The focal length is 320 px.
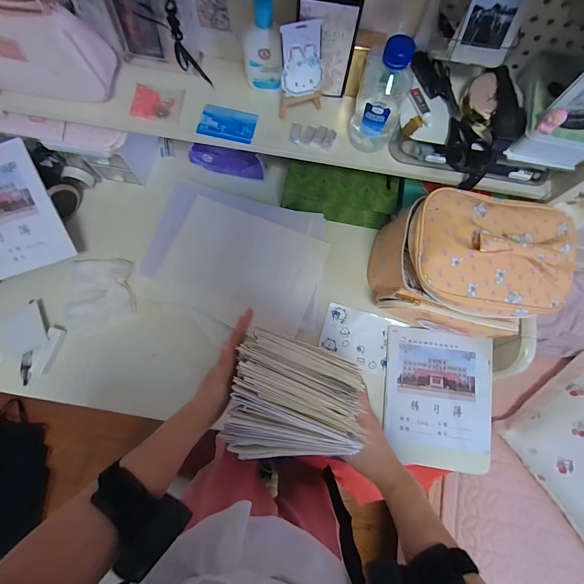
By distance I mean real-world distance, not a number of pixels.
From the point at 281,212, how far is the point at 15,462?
1.37 m

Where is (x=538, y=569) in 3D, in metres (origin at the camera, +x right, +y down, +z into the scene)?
(0.550, 0.621, 0.715)

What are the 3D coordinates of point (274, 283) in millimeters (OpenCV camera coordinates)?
(-32, -16, 570)

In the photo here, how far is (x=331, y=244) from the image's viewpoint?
59.3 cm

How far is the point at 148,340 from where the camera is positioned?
0.56 metres

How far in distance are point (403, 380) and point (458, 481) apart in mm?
434

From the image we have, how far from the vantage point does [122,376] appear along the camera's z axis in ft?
1.77

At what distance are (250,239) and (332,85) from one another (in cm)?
27.0

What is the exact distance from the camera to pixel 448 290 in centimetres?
42.6

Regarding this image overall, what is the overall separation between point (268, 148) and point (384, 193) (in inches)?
8.66

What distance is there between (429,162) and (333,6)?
0.739 feet

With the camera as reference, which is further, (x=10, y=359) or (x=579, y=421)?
(x=579, y=421)

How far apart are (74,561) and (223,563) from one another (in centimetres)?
14.1

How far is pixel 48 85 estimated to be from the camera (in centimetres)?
46.0

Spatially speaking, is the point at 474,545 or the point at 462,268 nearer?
the point at 462,268

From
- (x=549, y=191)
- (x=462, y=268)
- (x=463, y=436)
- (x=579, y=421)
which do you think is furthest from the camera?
(x=579, y=421)

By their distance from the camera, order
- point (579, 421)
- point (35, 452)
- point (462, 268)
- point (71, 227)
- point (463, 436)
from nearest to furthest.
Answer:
1. point (462, 268)
2. point (463, 436)
3. point (71, 227)
4. point (579, 421)
5. point (35, 452)

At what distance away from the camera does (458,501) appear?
0.76 m

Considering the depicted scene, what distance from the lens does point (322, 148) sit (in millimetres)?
478

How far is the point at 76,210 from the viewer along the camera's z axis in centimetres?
60.2

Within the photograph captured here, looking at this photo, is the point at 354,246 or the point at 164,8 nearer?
the point at 164,8

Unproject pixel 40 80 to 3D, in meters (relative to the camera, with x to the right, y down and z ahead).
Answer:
(-0.357, -0.301, 0.454)

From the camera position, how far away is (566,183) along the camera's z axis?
1.463ft
